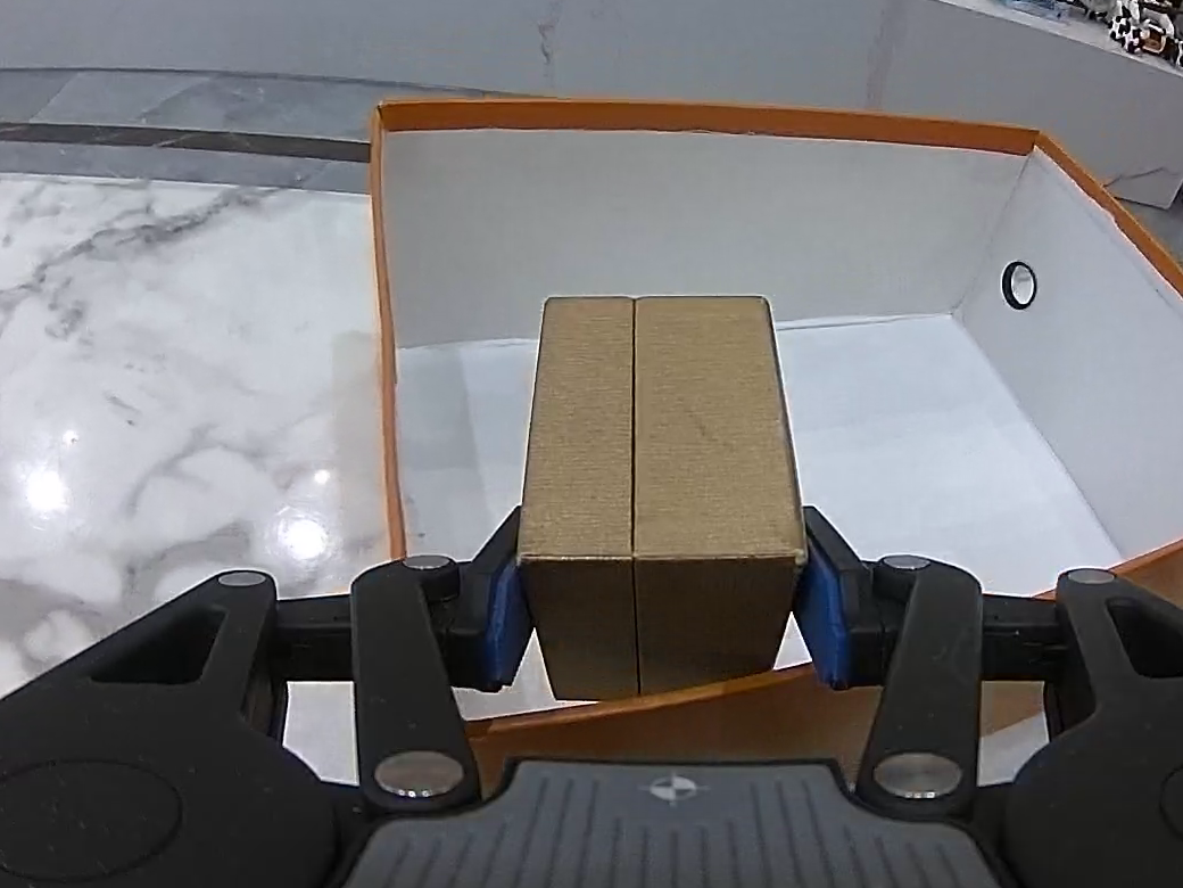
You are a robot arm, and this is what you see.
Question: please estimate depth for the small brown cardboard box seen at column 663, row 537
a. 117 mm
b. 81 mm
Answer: a

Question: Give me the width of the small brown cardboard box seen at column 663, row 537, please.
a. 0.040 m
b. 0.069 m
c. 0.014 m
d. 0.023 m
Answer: a

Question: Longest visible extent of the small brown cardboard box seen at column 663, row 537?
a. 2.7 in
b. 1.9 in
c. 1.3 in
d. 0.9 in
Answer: a

